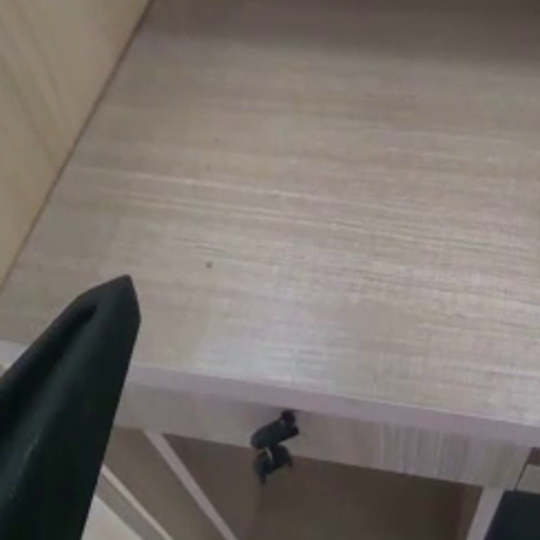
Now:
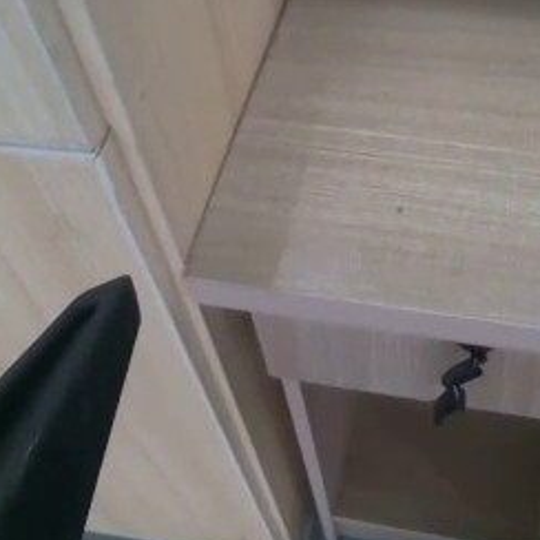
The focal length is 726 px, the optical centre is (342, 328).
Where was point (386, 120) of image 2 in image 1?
[211, 168]
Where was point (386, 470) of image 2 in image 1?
[303, 498]
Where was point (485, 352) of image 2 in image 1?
[293, 414]
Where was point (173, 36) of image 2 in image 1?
out of view
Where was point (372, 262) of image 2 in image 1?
[172, 321]
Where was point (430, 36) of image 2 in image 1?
[272, 77]
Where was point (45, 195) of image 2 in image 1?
out of view
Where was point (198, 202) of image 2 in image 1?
out of view
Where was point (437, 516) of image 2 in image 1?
out of view
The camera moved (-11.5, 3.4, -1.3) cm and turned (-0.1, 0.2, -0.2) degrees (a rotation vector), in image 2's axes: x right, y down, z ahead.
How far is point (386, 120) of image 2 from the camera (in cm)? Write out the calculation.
Same point in image 1: (211, 168)
Lens distortion: small
Without the rotation = (211, 168) rotated by (0.1, -0.2, 0.2) degrees = (209, 166)
Parallax in x = 209 - 386 = -177 px
Pixels from centre = 209 - 342 = -133 px
Depth = (focal length * move right - pixels from centre * move ahead) / parallax = (726 * (-11.5) - (-133) * (-1.3)) / (-177) = (-8349 - 172.9) / (-177) = -8521.9 / (-177) = 48.1 cm
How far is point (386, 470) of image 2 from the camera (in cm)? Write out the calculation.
Same point in image 1: (303, 498)
Lens distortion: small
Without the rotation = (303, 498) rotated by (0.1, -0.2, 0.2) degrees = (300, 497)
Parallax in x = 300 - 386 = -86 px
Pixels from centre = 300 - 342 = -42 px
Depth = (focal length * move right - pixels from centre * move ahead) / parallax = (726 * (-11.5) - (-42) * (-1.3)) / (-86) = (-8349 - 54.6) / (-86) = -8403.6 / (-86) = 97.7 cm
